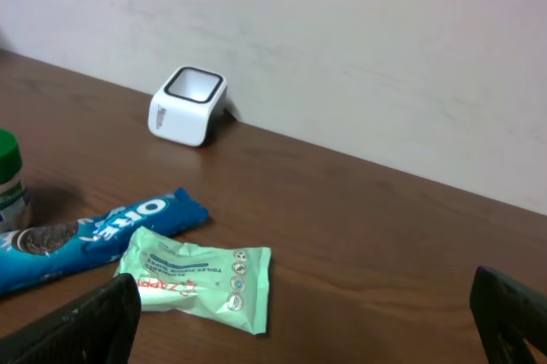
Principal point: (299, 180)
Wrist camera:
How far is the ribbed green lid from the closed-fingertip point along each camera axis (x right, y down, z forward)? Report x, y, z in metres, measured from the fingertips.
[-0.225, -0.053, 0.150]
Please determine the vector pointing from the gripper's fingertips to the mint-green wipes packet, with components in metres along the camera axes (x right, y down, z forward).
[-0.076, 0.045, 0.163]
what's the x/y/z offset of the blue Oreo pack from the fingertips in metres? camera axes: x right, y down, z forward
[-0.200, 0.021, 0.151]
